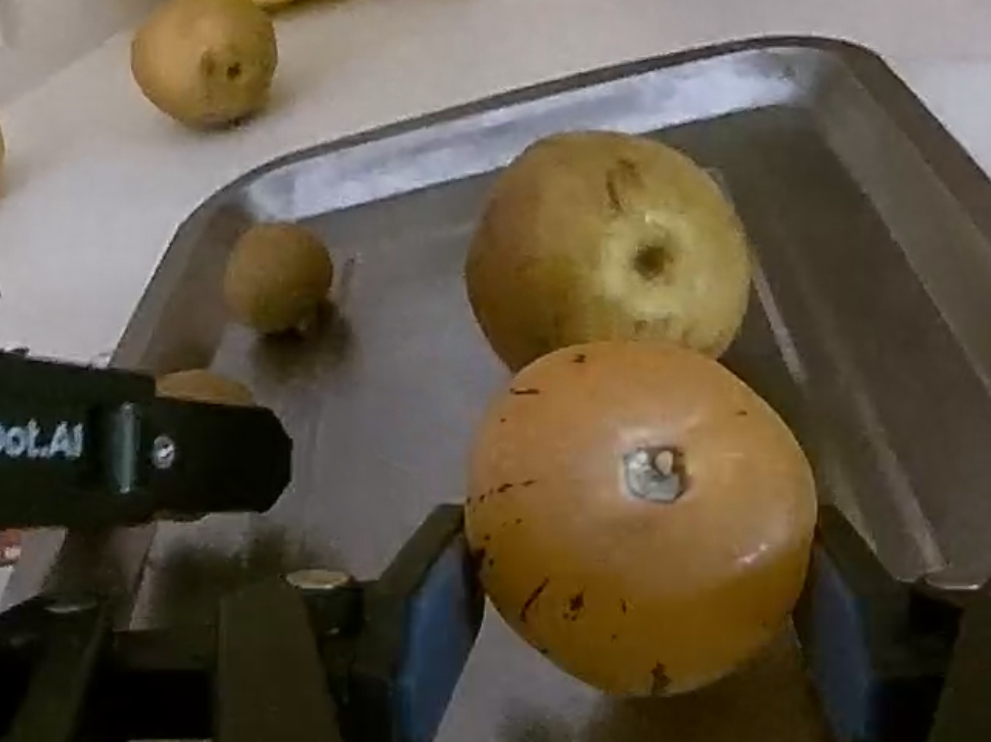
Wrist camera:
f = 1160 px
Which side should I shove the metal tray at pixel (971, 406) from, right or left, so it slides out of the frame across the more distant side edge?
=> right
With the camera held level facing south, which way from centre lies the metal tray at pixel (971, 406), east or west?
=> west
